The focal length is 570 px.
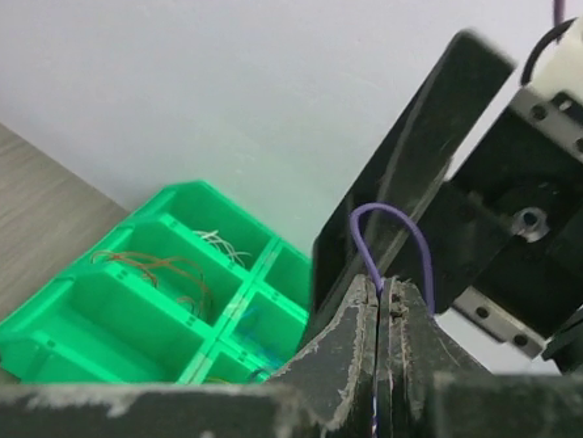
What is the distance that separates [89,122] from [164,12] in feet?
0.670

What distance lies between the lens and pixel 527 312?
22.1 centimetres

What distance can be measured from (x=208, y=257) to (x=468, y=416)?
738mm

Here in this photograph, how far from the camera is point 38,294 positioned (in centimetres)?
64.6

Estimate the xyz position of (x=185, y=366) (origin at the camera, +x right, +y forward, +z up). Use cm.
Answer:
(-11.7, 68.3, -16.9)

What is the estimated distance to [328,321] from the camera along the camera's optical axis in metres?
0.178

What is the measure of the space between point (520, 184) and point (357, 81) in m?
0.560

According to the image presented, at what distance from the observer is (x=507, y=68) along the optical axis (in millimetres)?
175

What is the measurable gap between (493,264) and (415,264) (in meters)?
0.034

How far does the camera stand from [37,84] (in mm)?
863

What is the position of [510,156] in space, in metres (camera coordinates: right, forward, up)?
(0.082, 0.203, 0.024)

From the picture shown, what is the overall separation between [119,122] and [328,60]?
31.8 cm

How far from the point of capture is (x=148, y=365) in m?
0.691

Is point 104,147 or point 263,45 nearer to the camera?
point 263,45

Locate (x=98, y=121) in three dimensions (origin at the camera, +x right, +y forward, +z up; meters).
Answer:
(-0.266, 0.864, 0.139)

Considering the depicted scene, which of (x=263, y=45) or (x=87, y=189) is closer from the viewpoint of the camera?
(x=263, y=45)

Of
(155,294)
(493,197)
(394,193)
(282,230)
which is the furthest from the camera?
(282,230)

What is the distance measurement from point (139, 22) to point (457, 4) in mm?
412

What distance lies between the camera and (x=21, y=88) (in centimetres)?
87.3

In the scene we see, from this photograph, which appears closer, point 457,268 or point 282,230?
point 457,268

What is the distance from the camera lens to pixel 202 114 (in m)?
0.819

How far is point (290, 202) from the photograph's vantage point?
0.849m

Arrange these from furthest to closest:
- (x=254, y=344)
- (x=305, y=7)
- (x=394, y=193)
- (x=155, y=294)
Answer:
(x=254, y=344)
(x=305, y=7)
(x=155, y=294)
(x=394, y=193)
